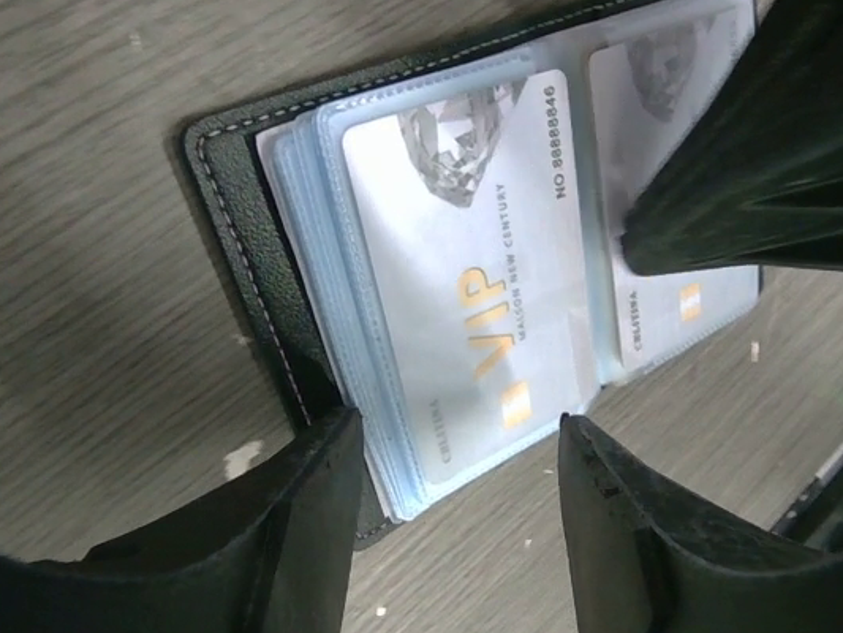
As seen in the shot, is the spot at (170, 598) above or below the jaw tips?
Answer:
below
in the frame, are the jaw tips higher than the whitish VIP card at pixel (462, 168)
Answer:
no
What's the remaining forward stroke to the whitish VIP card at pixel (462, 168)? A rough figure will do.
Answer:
4 centimeters
